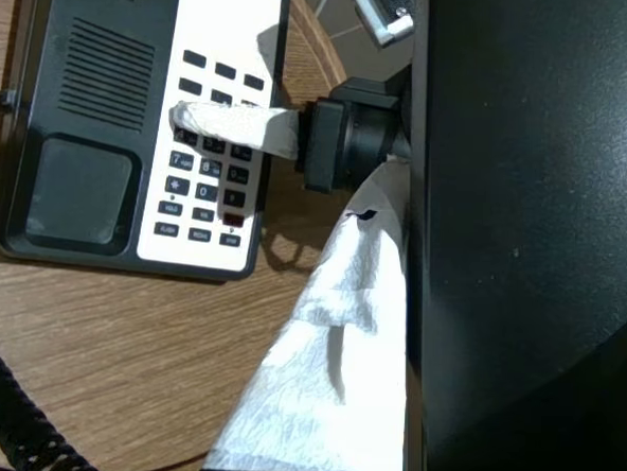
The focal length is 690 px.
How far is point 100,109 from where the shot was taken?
16.61 inches

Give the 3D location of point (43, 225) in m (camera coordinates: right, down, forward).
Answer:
(-0.143, -0.006, 0.412)

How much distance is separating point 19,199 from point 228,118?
0.119 metres

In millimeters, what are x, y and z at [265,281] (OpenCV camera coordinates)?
(-33, 34, 536)

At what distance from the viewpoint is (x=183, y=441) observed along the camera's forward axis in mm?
478

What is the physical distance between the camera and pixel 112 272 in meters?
0.461

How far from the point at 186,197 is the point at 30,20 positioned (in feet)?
0.422

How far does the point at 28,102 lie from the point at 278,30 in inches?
6.80

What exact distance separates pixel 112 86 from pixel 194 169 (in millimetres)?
68

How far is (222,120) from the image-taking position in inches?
16.96

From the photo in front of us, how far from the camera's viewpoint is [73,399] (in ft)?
1.440

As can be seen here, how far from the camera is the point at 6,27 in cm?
43.0

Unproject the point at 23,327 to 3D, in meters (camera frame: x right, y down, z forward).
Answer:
(-0.157, 0.051, 0.426)

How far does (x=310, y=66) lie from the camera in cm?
58.4

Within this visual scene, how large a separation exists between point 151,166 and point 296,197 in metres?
0.146

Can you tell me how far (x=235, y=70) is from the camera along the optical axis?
1.555 feet

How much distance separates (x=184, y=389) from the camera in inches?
19.03
